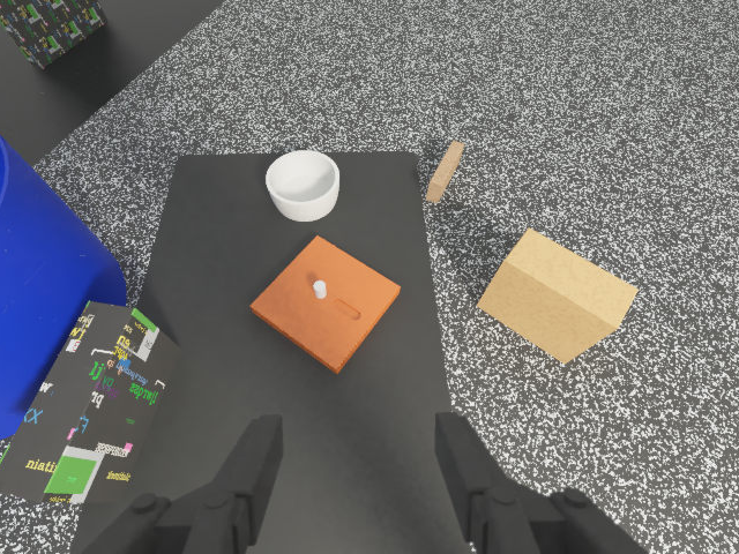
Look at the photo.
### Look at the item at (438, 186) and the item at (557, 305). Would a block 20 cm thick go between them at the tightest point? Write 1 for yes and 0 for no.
0

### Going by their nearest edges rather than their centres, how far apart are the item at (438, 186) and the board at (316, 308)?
approximately 13 cm

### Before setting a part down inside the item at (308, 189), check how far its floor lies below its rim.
approximately 3 cm

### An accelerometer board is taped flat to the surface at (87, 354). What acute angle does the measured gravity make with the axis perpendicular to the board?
approximately 0°

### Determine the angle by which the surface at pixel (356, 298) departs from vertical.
approximately 90°

